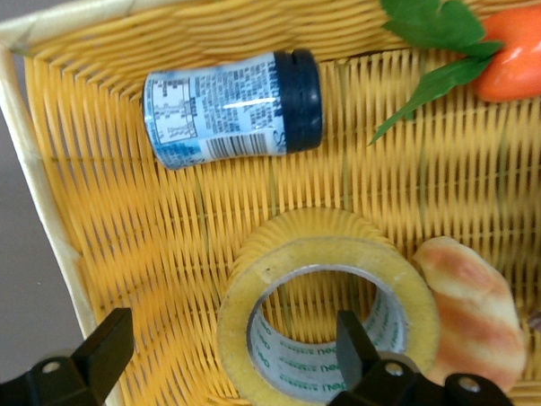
Prompt: If I want the jaws centered on the tape vertically in the wrist view, how far up or down do I go?
a. up: 4.2 cm b. down: 4.2 cm
Response: b.

Prompt: the move, not forward, that aims the claw at the yellow basket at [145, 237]?
a. right: 5.8 cm and down: 2.7 cm b. right: 5.8 cm and up: 2.7 cm c. left: 5.8 cm and down: 2.7 cm d. left: 5.8 cm and up: 2.7 cm
Response: d.

Prompt: How much left-right adjustment before the fingers are lined up with the tape? [cm]
Response: right: 1.8 cm

Prompt: Along the tool's pointing axis, how far past the tip is the tape?
a. 2.4 cm b. 4.0 cm
Response: a.

